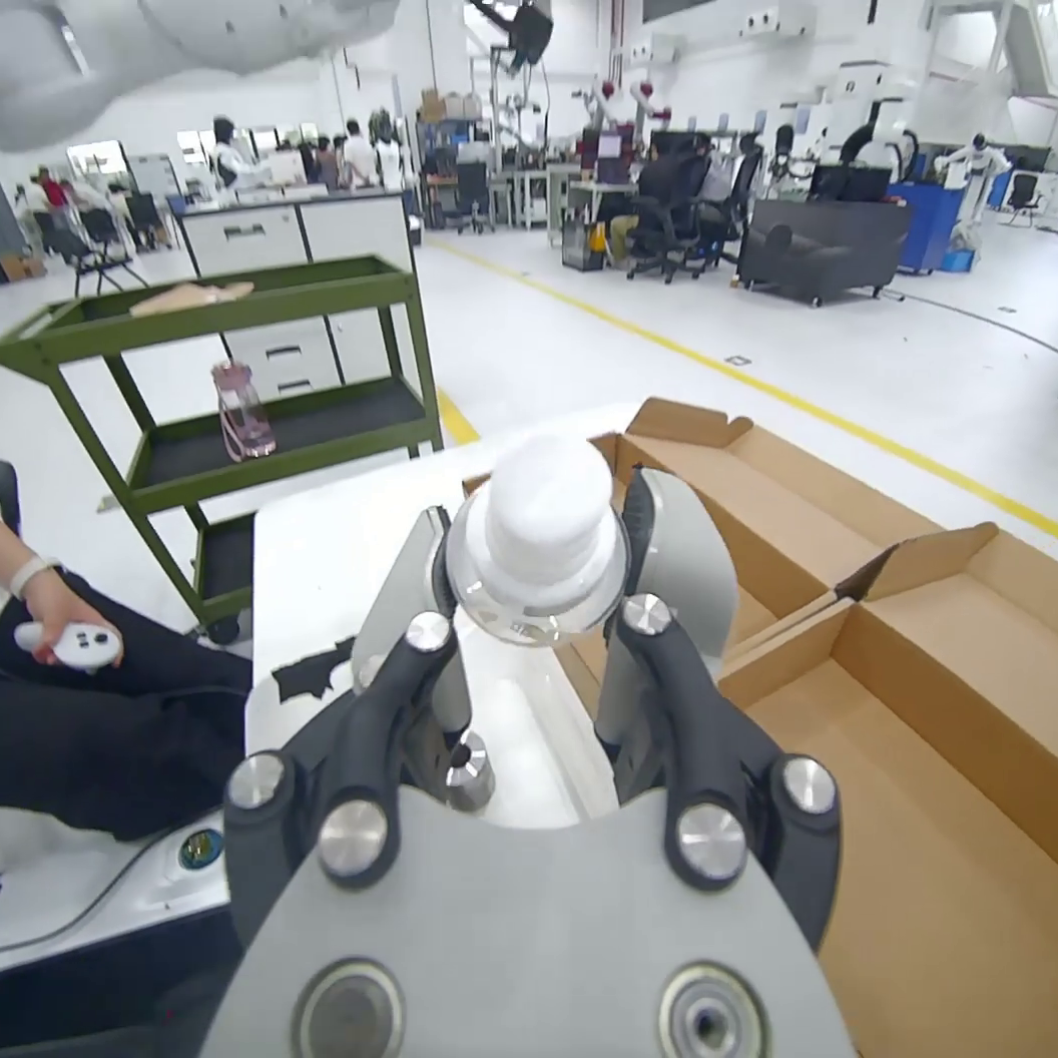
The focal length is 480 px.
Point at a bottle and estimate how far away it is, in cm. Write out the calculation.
Location: (246, 435)
Edge pixels: (226, 362), (254, 457)
Size in the image = √((254 − 226)² + (457 − 362)²) = 99 px
Actual size ≈ 20.1 cm
Depth = focal length × actual size ÷ size in the image = 480 × 20.1 ÷ 99 = 97.5 cm
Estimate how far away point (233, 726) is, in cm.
59.4
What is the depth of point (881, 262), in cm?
325.7
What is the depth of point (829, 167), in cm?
319.8
